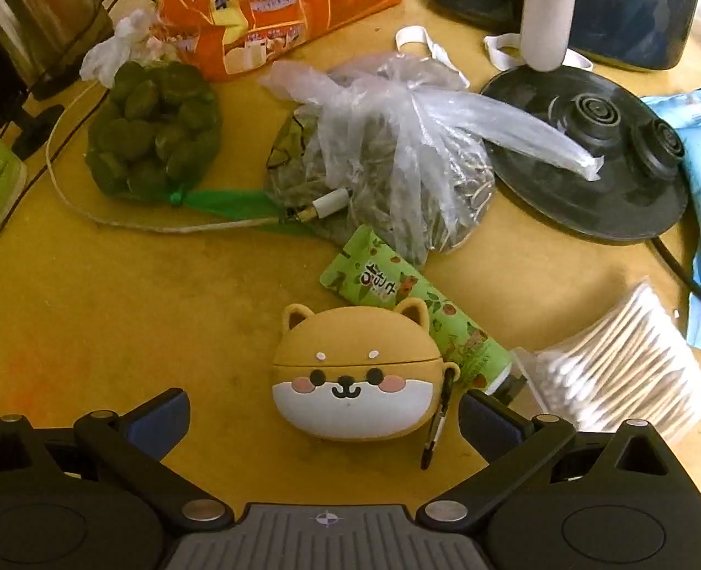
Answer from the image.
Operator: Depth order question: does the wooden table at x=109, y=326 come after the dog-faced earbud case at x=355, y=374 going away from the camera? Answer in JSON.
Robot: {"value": true}
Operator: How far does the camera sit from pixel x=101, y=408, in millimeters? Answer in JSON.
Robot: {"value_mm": 202}
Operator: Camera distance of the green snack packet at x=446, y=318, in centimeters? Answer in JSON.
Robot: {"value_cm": 17.4}
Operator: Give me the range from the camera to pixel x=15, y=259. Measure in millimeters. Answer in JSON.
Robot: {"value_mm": 268}
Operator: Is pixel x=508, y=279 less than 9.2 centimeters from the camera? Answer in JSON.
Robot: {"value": false}
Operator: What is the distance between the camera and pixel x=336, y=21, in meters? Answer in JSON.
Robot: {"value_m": 0.296}
